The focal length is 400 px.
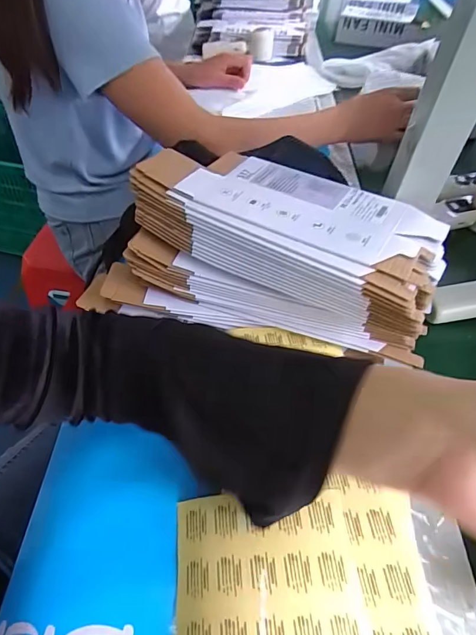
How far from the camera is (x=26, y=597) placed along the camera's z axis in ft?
0.771

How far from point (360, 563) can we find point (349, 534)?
0.77 inches

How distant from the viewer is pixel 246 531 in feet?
0.873

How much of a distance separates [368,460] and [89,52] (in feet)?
2.153

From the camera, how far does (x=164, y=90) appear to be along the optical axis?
2.063 ft

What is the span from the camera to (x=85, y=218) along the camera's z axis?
2.690 ft

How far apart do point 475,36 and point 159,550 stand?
1.480ft

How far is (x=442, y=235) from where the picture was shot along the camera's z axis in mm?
399

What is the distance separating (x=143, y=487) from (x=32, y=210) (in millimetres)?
1563

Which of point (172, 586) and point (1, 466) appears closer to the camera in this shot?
point (172, 586)

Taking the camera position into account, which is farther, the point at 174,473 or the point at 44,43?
the point at 44,43

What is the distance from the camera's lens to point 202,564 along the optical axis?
25.4cm

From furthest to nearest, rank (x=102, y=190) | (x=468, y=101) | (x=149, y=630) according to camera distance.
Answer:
(x=102, y=190), (x=468, y=101), (x=149, y=630)

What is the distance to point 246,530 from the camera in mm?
266

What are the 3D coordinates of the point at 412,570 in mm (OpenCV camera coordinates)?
(116, 173, 259)

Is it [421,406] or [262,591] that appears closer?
[421,406]

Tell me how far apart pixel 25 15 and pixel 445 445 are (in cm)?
74.4

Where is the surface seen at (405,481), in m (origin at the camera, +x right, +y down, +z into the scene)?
(0.071, 0.073, 0.171)

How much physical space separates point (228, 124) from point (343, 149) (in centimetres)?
22.3

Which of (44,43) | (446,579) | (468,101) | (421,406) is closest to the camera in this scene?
(421,406)

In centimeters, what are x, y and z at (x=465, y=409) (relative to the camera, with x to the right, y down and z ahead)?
(8.7, 3.9, 16.4)

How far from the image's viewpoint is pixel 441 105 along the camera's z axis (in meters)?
0.394

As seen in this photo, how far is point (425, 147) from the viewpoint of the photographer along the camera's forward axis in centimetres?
41.5
